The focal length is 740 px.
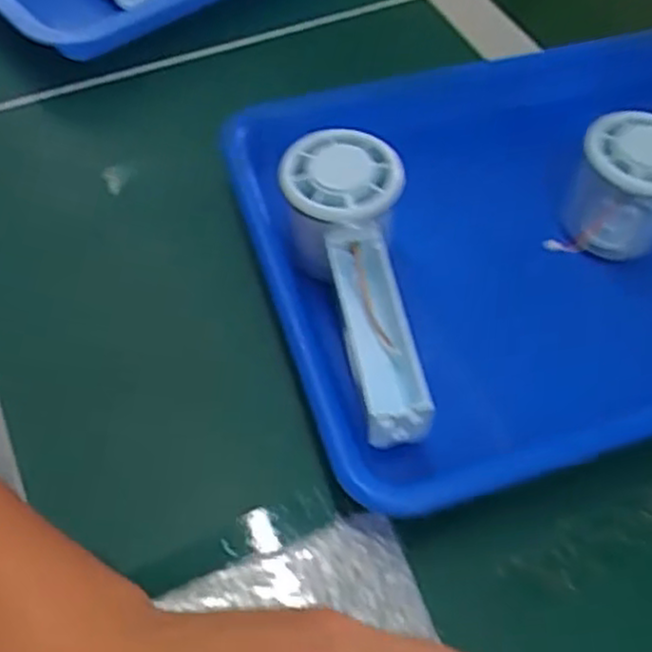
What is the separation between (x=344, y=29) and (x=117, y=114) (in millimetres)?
177

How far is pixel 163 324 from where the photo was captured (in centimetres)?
52.5

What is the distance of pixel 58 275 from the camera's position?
0.515 meters

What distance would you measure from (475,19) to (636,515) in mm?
396

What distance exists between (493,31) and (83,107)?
318 millimetres

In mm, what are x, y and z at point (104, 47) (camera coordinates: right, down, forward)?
(-145, -182, 485)

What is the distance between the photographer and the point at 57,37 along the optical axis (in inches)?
18.18

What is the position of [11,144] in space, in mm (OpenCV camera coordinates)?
(-195, -112, 463)

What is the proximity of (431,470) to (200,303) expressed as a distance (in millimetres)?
240

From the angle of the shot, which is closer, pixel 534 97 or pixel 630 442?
pixel 630 442

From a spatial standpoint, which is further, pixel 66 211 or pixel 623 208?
pixel 66 211

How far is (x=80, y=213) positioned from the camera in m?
0.484

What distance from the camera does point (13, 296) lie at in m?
0.522

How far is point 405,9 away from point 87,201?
268mm

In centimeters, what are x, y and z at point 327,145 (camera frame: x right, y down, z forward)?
(0.1, -8.8, 36.2)

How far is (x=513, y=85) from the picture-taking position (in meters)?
0.464

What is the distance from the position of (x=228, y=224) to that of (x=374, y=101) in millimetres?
115

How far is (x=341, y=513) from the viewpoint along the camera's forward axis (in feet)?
1.060

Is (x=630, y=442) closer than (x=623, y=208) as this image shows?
Yes

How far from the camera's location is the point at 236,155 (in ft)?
1.371

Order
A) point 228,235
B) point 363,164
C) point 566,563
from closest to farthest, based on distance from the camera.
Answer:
point 566,563 < point 363,164 < point 228,235

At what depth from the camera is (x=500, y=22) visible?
0.579m

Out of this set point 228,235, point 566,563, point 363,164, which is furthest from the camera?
point 228,235
